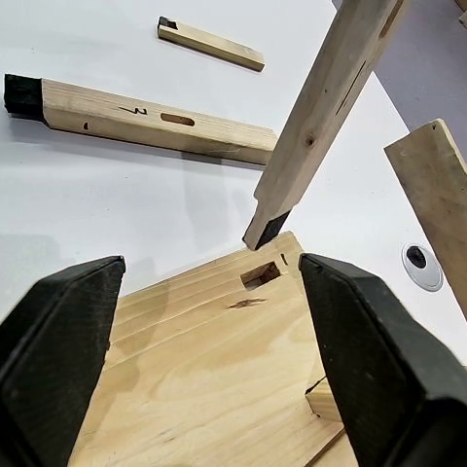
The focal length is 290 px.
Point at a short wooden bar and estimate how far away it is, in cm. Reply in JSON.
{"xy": [208, 44], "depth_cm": 35.2}
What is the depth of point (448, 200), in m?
0.120
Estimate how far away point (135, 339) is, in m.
0.175
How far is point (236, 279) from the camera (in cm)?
21.1
